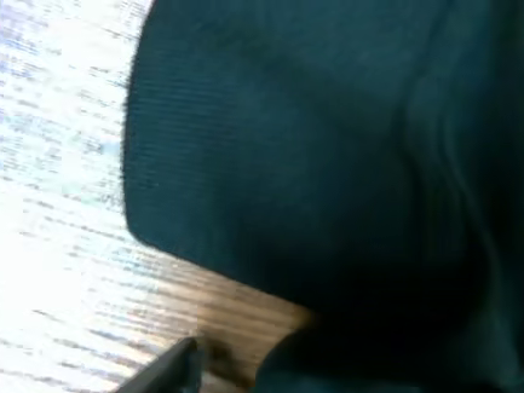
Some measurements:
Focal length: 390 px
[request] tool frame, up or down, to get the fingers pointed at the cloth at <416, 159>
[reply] up
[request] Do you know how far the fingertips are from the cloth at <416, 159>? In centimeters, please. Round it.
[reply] approx. 5 centimetres
